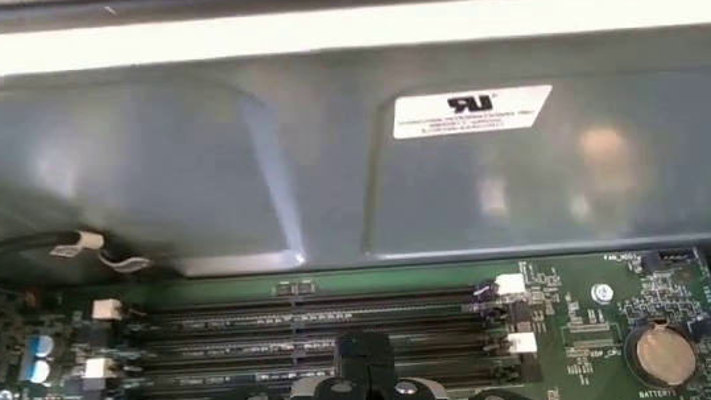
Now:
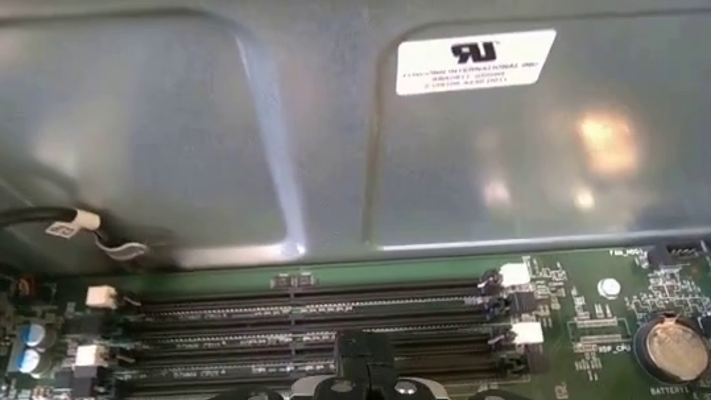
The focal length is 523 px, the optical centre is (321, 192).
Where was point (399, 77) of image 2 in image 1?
[396, 124]
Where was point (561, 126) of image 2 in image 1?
[558, 153]
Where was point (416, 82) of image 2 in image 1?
[413, 128]
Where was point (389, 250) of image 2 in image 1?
[388, 258]
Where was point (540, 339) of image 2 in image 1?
[534, 349]
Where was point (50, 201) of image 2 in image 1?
[54, 224]
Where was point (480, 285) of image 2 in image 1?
[477, 293]
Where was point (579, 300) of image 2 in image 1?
[573, 305]
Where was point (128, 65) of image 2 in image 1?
[127, 118]
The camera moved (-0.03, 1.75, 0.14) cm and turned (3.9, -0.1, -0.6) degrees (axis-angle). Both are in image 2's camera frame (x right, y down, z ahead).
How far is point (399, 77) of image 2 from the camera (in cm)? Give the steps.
Match in image 1: (396, 124)
Lens distortion: small
With the camera's turn undone = (396, 124) rotated by (-3.9, 0.1, 0.6) degrees = (397, 161)
Disparity in y = 161 - 77 = 84 px
Pixels from centre = 161 - 192 = -31 px
Depth = (focal length · move down - pixels from centre · move ahead) / disparity = (523 · 1.75 - (-31) · 0.14) / 84 = (915.25 - (-4.34)) / 84 = 919.59 / 84 = 10.9 cm
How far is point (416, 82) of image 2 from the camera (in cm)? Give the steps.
Match in image 1: (413, 128)
Lens distortion: small
With the camera's turn undone = (413, 128) rotated by (-3.9, 0.1, 0.6) degrees = (414, 165)
Disparity in y = 165 - 82 = 83 px
Pixels from centre = 165 - 192 = -27 px
Depth = (focal length · move down - pixels from centre · move ahead) / disparity = (523 · 1.75 - (-27) · 0.14) / 83 = (915.25 - (-3.78)) / 83 = 919.03 / 83 = 11.1 cm
